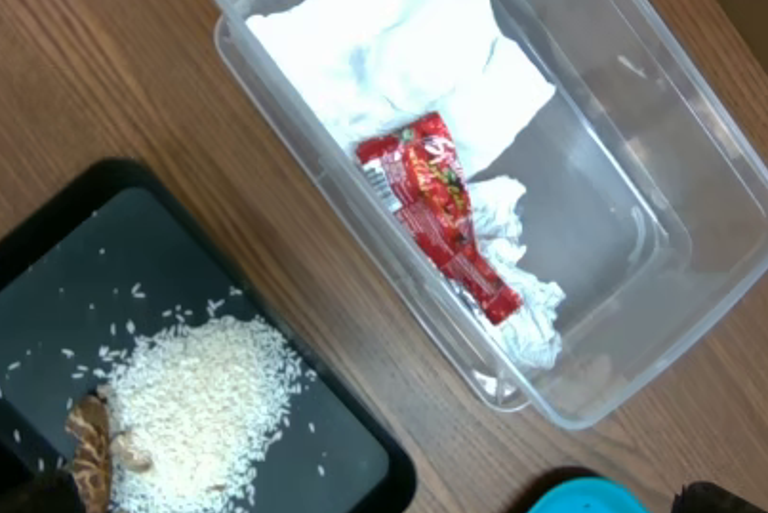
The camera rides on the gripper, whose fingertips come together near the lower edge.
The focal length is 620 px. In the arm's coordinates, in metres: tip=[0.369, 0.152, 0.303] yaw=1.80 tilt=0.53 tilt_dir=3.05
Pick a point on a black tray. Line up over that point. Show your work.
Black tray: pixel (115, 237)
Going straight down, the gripper lands at: (293, 359)
Offset right in the image ≈ -0.111 m
Offset up in the image ≈ 0.075 m
Image right, in the arm's axes = (cos(yaw), sin(yaw)) = (cos(1.80), sin(1.80)) = (-0.227, 0.974)
Image up, in the arm's axes = (-sin(yaw), cos(yaw)) = (-0.974, -0.227)
Move = offset right × image right + offset up × image up = -0.111 × (-0.227, 0.974) + 0.075 × (-0.974, -0.227) = (-0.048, -0.125) m
Goal = tip + move = (0.369, 0.152) + (-0.048, -0.125) = (0.321, 0.027) m
Length of the move = √((-0.048)² + (-0.125)²) = 0.134 m
Lined up already (within 0.02 m)? 0.134 ≥ 0.02, so no
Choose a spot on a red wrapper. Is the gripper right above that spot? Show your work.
Red wrapper: pixel (410, 161)
Going straight down, the gripper lands at: (293, 359)
Offset right in the image ≈ 0.067 m
Offset up in the image ≈ 0.123 m
Image right, in the arm's axes = (cos(yaw), sin(yaw)) = (cos(1.80), sin(1.80)) = (-0.227, 0.974)
Image up, in the arm's axes = (-sin(yaw), cos(yaw)) = (-0.974, -0.227)
Move = offset right × image right + offset up × image up = 0.067 × (-0.227, 0.974) + 0.123 × (-0.974, -0.227) = (-0.135, 0.037) m
Goal = tip + move = (0.369, 0.152) + (-0.135, 0.037) = (0.234, 0.189) m
Length of the move = √((-0.135)² + 0.037²) = 0.140 m
Lined up (within 0.02 m)? 0.140 ≥ 0.02, so no
